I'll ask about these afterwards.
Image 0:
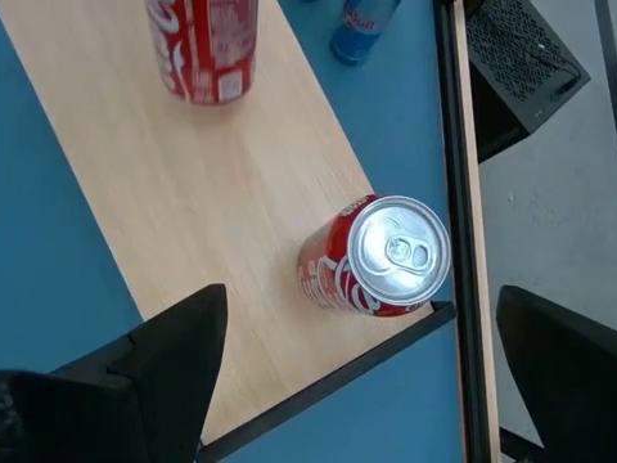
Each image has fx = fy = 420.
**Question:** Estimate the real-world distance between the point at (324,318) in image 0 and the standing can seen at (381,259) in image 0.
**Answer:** 12.3 centimetres.

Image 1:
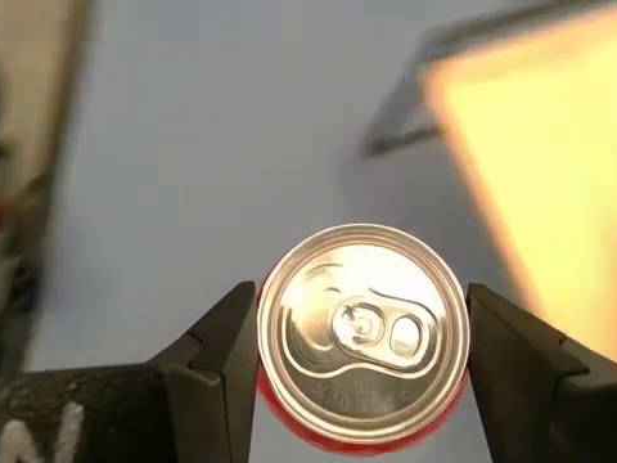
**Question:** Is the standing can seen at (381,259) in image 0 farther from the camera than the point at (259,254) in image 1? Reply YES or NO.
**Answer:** NO.

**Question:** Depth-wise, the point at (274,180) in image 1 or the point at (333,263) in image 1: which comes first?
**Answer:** The point at (333,263) in image 1.

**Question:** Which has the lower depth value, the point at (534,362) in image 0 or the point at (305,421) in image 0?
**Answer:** The point at (534,362) in image 0.

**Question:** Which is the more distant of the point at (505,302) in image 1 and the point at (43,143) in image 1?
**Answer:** The point at (43,143) in image 1.

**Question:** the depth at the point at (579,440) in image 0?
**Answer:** 7.4 centimetres.

